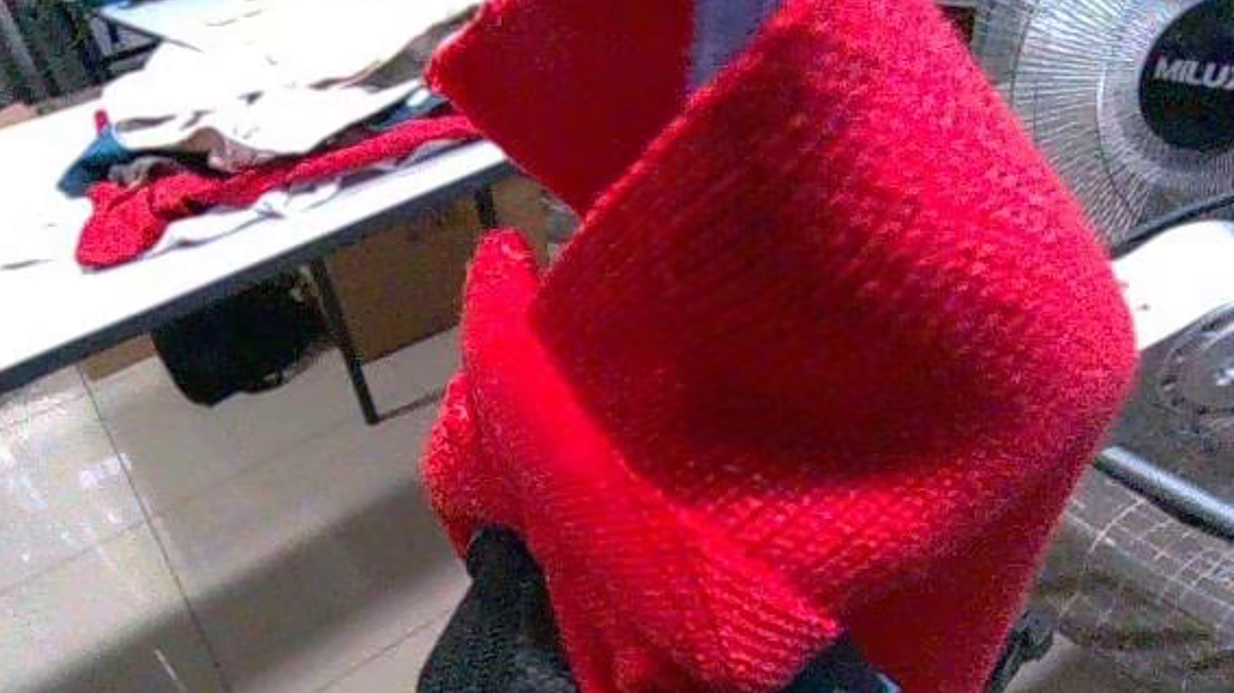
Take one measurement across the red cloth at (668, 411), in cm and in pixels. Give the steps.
Physical size ≈ 5.5 cm
Opposite edges: (442, 516), (1084, 221)
Apparent size = √((1084 - 442)² + (516 - 221)²) = 707 px
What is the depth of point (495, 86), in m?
0.073
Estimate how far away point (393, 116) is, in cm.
76.8
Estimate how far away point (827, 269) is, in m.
0.054
